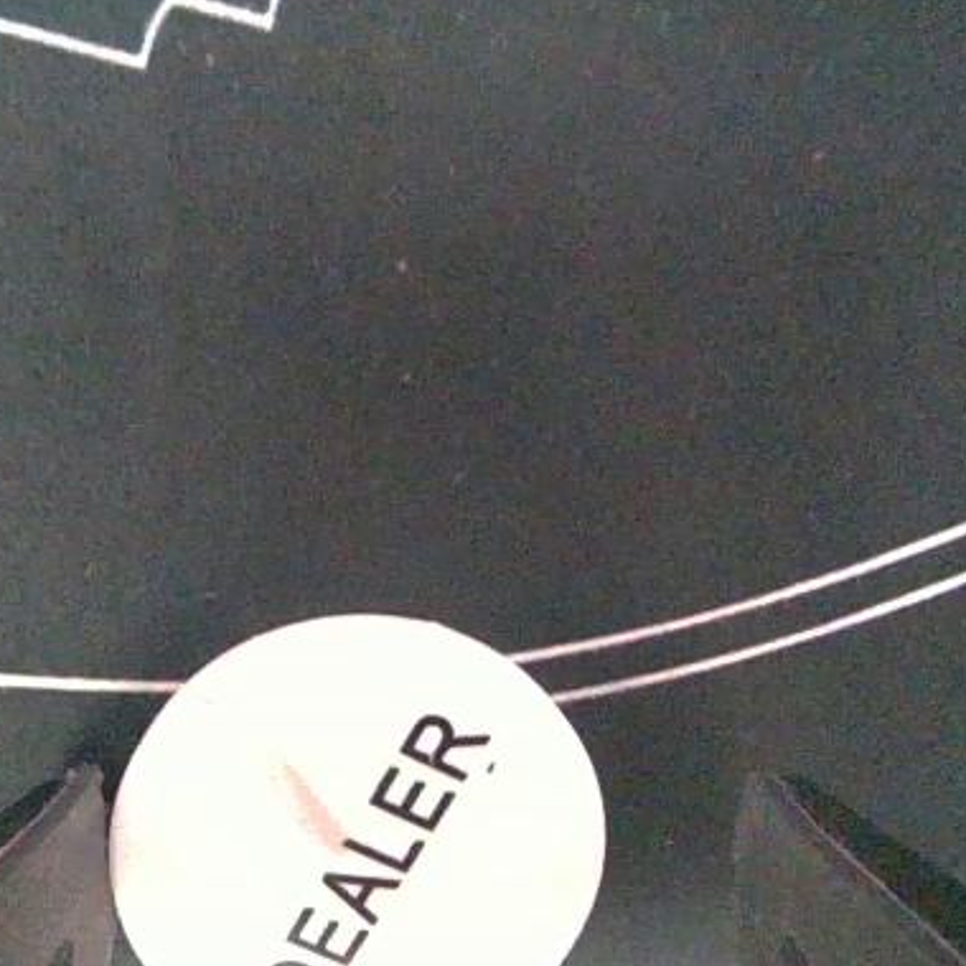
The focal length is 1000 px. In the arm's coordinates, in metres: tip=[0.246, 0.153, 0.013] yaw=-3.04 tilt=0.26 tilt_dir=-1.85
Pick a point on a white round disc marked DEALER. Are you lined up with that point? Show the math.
White round disc marked DEALER: at (354, 837)
Where the gripper would land: (426, 824)
Error right in the image: about -0.007 m
Error up in the image: about -0.001 m
Image right, in the arm's axes = (cos(yaw), sin(yaw)) = (cos(-3.04), sin(-3.04)) = (-0.995, -0.101)
Image up, in the arm's axes = (-sin(yaw), cos(yaw)) = (0.101, -0.995)
Move = error right * image right + error up * image up = -0.007 * (-0.995, -0.101) + (-0.001) * (0.101, -0.995) = (0.007, 0.002) m
Goal = tip + move = (0.246, 0.153) + (0.007, 0.002) = (0.253, 0.155) m
Length of the move = sqrt(0.007^2 + 0.002^2) = 0.007 m
Lined up (within 0.02 m)? 0.007 < 0.02, so yes
